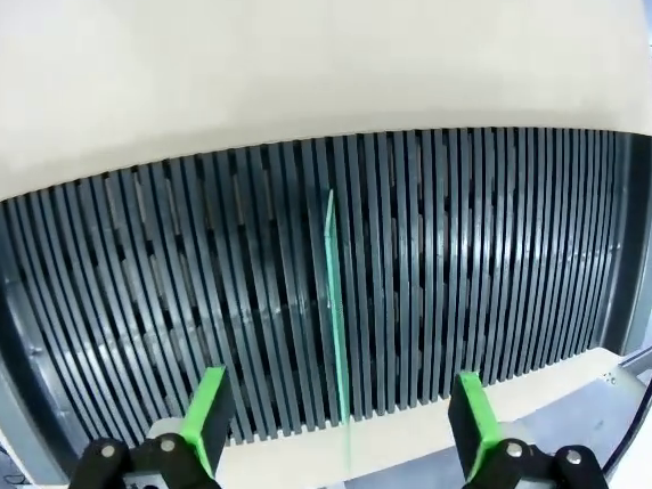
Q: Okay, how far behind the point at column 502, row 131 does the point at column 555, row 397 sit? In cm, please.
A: 11.2
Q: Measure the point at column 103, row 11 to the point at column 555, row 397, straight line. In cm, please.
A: 46.0
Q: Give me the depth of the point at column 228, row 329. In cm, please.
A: 21.8
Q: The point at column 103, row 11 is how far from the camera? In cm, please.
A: 17.0
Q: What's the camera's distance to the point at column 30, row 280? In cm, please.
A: 18.1
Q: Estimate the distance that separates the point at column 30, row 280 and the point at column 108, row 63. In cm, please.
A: 12.4
